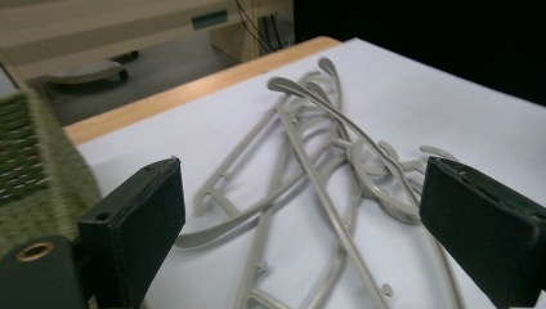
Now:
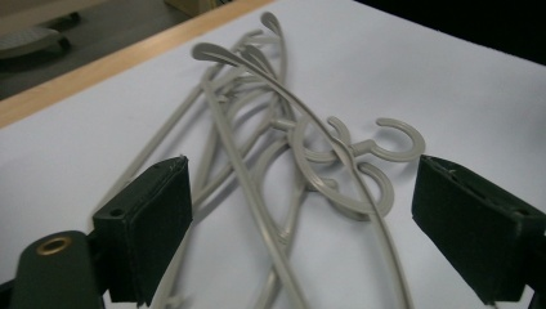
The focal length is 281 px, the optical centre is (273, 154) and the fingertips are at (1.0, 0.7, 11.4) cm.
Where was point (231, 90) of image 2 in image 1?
[297, 116]
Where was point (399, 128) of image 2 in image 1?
[439, 154]
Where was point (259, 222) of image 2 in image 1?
[329, 212]
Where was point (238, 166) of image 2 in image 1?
[310, 170]
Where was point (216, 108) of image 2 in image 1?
[289, 126]
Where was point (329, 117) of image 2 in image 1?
[380, 141]
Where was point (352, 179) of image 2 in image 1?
[403, 189]
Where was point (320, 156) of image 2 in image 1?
[374, 170]
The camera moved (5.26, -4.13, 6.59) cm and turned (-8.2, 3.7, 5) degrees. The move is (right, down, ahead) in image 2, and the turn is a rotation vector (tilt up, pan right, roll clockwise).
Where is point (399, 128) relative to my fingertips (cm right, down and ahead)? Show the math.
In image 1: (439, 154)
Lens distortion: small
With the camera's turn undone = (439, 154) rotated by (8.2, -3.7, -5) degrees = (415, 101)
Disparity in y = 101 - 128 = -27 px
Pixels from centre = 101 - 154 = -53 px
Depth = (focal length × move down - pixels from centre × move ahead) / disparity = (281 × (-4.13) - (-53) × 6.59) / (-27) = (-1160.53 - (-349.27)) / (-27) = -811.26 / (-27) = 30.0 cm
Right of the camera ≈ 13.6 cm
Down from the camera ≈ -2.9 cm
From the fingertips = (right, down, depth) - fingertips = (13.6, -2.9, 30.0) - (1.0, 0.7, 11.4) = (12.6, -3.6, 18.6) cm
Between the fingers? no
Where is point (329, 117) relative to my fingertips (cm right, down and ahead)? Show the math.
In image 1: (380, 141)
Lens distortion: small
With the camera's turn undone = (380, 141) rotated by (8.2, -3.7, -5) degrees = (358, 92)
Disparity in x = 358 - 329 = 29 px
Pixels from centre = 358 - 273 = 85 px
Depth = (focal length × move right - pixels from centre × move ahead) / disparity = (281 × 5.26 - 85 × 6.59) / 29 = (1478.06 - 560.15) / 29 = 917.91 / 29 = 31.7 cm
Right of the camera = (x - centre x) × depth / focal length = (329 - 273) × 31.7 / 281 = 6.3 cm
Down from the camera = (y - centre y) × depth / focal length = (117 - 154) × 31.7 / 281 = -4.2 cm
From the fingertips = (right, down, depth) - fingertips = (6.3, -4.2, 31.7) - (1.0, 0.7, 11.4) = (5.3, -4.9, 20.3) cm
Between the fingers? no
